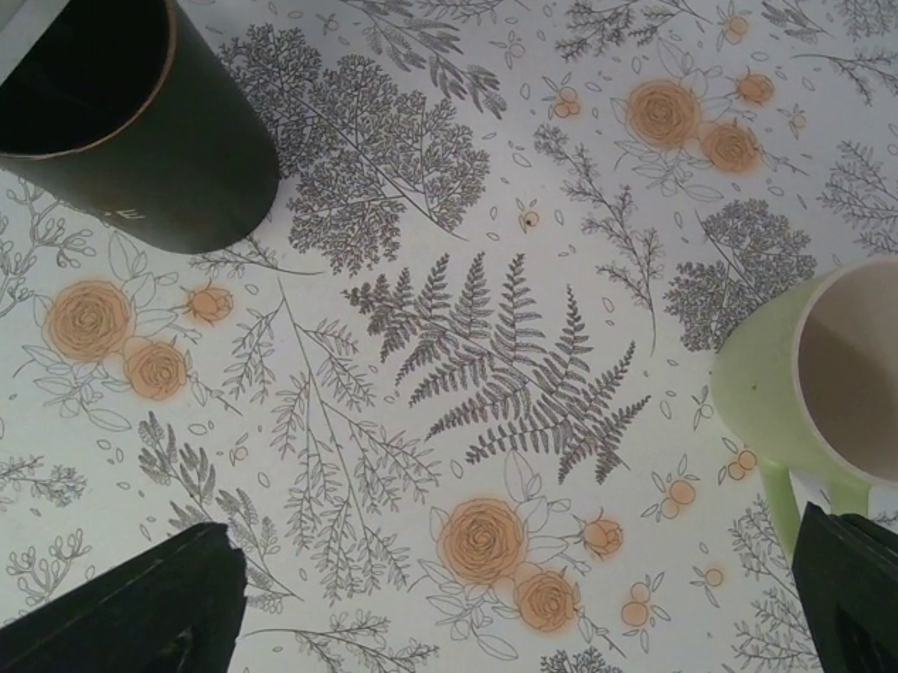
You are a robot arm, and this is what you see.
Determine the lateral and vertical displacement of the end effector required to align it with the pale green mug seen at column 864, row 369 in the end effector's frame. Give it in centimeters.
15.0 centimeters right; 5.9 centimeters down
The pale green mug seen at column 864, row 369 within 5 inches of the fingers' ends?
no
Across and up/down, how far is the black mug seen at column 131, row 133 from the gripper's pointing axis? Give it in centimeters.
13.2 centimeters left; 4.7 centimeters up
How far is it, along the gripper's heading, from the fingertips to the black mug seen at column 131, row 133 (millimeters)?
approx. 131 millimeters
